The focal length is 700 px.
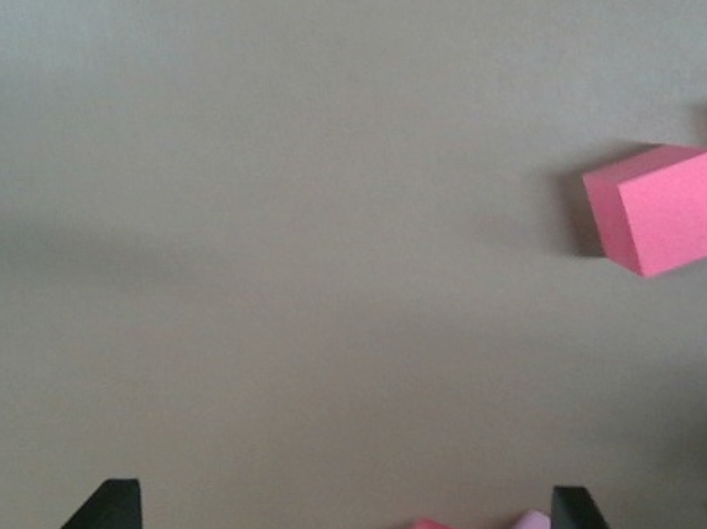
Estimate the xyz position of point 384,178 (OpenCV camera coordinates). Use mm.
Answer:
(20, -55, 443)

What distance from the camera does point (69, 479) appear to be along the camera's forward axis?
48.5 cm

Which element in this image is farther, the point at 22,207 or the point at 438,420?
the point at 438,420

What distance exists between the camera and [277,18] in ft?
1.373

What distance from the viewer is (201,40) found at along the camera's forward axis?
1.379 ft

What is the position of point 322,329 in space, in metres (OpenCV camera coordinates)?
(-0.020, 0.043, 0.465)

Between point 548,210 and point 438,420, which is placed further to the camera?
point 438,420

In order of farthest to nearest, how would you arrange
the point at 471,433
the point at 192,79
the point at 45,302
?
the point at 471,433 > the point at 45,302 > the point at 192,79

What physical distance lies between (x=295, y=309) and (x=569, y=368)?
0.636ft

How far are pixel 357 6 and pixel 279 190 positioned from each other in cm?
12.3

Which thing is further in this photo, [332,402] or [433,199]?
[332,402]

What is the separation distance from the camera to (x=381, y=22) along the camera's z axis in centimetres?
42.0

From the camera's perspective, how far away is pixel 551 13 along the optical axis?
0.421 meters

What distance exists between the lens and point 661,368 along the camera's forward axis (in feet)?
1.570

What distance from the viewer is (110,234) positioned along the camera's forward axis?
1.465 ft

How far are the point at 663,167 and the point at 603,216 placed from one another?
0.055 m

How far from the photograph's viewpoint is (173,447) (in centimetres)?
48.2

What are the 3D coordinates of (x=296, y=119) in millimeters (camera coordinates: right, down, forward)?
(-35, -90, 433)

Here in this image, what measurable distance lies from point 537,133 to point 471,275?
0.101m

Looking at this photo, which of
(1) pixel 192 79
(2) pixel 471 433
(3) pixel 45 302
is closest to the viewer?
(1) pixel 192 79

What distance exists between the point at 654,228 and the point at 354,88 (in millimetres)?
198

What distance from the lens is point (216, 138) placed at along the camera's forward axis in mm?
434

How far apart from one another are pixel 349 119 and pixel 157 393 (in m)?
0.222
